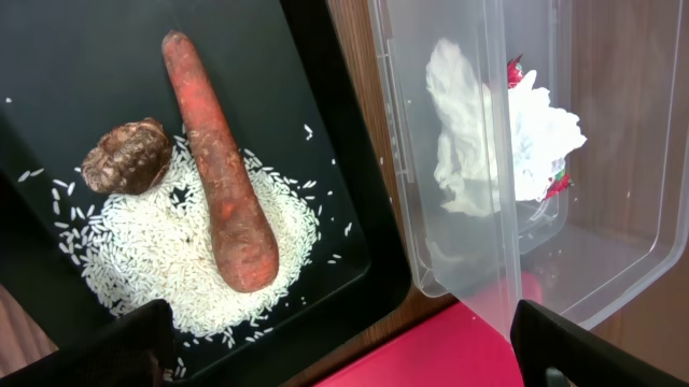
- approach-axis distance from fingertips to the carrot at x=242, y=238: 8.9 centimeters
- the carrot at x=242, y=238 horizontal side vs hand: Left
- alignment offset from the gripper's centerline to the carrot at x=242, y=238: 5.5 centimeters left / 3.3 centimeters down
